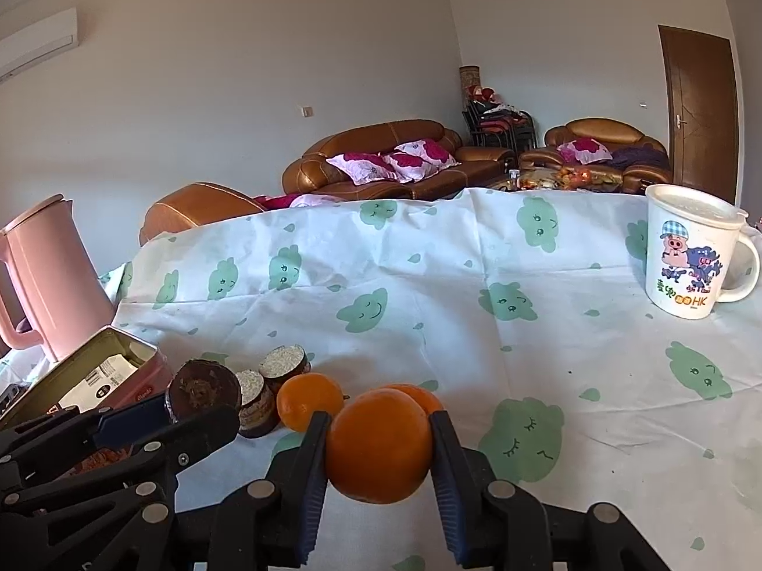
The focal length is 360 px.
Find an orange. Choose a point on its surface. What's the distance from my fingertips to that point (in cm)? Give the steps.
Where the fingertips would meet: at (379, 427), depth ≈ 12.9 cm
Orange: at (378, 452), depth ≈ 9.5 cm
Forward = object depth - fingertip depth = 9.5 - 12.9 = -3.4 cm
Right of the fingertips ≈ -0.1 cm
Down from the fingertips ≈ -0.3 cm
Distance = sqrt(forward^2 + right^2 + down^2) = sqrt((-3.4)^2 + (-0.1)^2 + (-0.3)^2) = 3.4 cm
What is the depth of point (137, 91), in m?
1.587
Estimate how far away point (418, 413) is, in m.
0.105
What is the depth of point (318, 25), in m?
2.280
